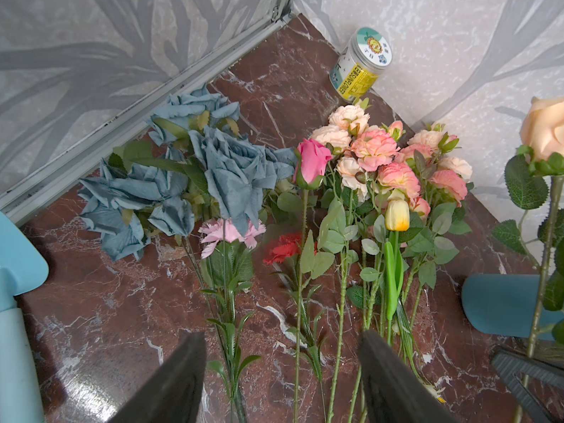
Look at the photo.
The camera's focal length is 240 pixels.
Measured only along the gripper's pointing direction, how far away from the fingertips is the jar at (360, 66) (mm)? Leave out the unit.

415

Is the jar at (360, 66) left or right of the gripper, and by how much (mm)? Leave out the unit. Count right as positive.

136

how to center the jaws on the single peach rose at (563, 125)? left or right, up or down, how much
I need it in mm. Leave out the unit. Positive means right and down.

205, -60

Tell me how much farther the gripper must advance to line up with the single peach rose at (563, 125). I need it in mm. Leave out the unit.

119

From what the wrist cam shows, up or down to be dead-on the jar at (360, 66)?

up

